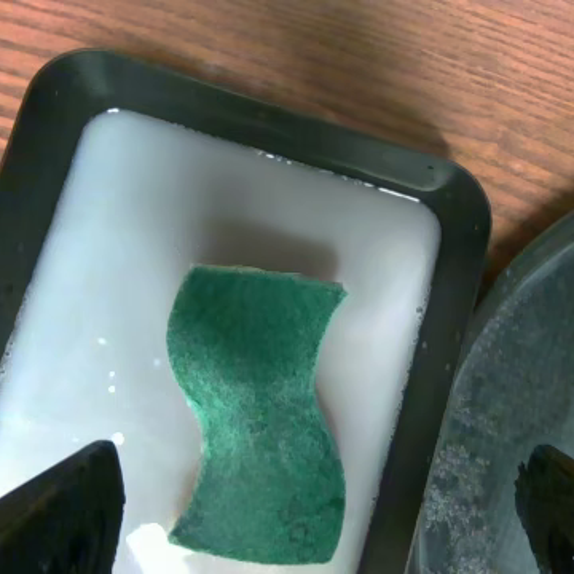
> Along the gripper's forward direction, how far do the fingertips have left to the rectangular black tray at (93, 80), in meters? Just the number.
0.153
> How far does the TCP still need to travel forward to reach the level of the green sponge, in meters? Just the number.
0.107
> Estimate the left/right move needed to align the gripper with the rectangular black tray. In meters, please.
left: 0.093
